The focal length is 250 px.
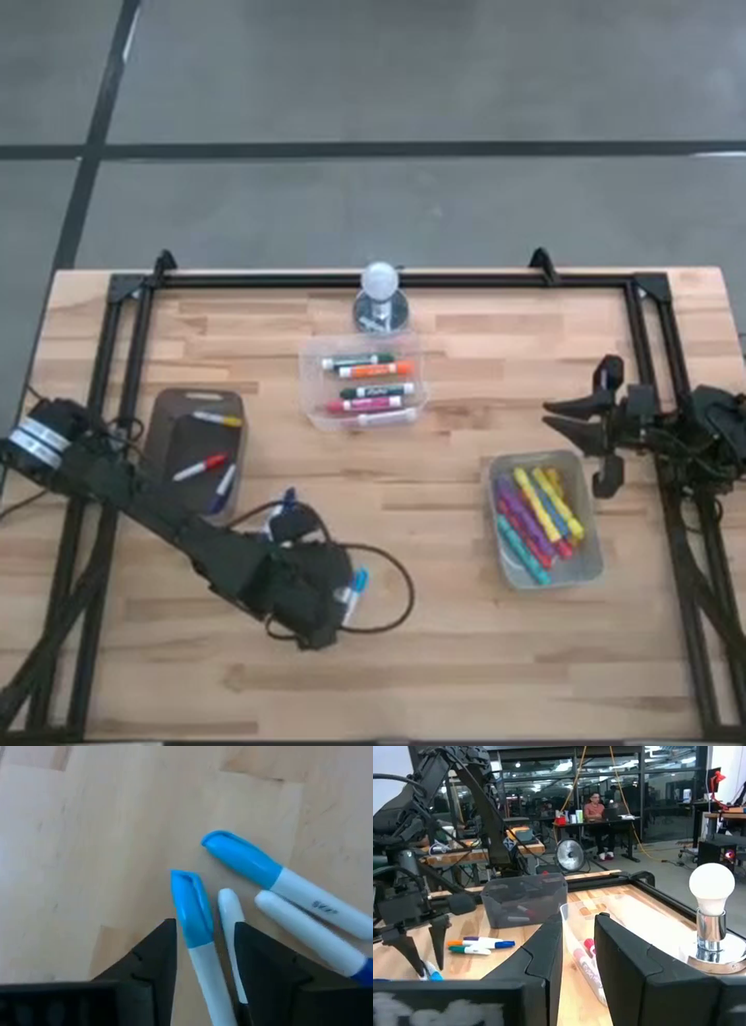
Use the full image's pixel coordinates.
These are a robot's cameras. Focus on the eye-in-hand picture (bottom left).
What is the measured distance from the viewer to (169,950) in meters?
0.08

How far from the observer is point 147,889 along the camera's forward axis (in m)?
0.13

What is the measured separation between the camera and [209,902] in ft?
0.41

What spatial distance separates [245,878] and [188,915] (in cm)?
3.4

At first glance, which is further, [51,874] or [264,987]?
[51,874]

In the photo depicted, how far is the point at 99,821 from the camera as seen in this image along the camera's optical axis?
0.14m

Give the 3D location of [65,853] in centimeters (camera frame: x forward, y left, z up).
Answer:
(13.6, 6.6, 1.8)

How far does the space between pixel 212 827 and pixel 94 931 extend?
0.265ft

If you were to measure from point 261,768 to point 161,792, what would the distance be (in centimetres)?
5.3

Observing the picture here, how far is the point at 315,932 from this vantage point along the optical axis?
0.359 feet

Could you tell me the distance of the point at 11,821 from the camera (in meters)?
0.14

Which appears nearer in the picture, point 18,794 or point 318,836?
point 318,836

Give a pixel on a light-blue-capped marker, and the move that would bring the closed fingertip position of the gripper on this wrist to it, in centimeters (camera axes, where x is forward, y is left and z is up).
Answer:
[194,932], offset (0.3, 0.6, -0.1)

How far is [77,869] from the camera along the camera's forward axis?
134mm

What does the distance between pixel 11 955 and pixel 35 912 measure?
2.6cm

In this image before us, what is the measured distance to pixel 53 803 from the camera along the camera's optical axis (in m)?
0.14

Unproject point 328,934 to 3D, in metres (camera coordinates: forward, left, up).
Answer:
(0.108, -0.061, -0.021)

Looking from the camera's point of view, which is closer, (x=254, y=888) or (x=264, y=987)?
(x=264, y=987)
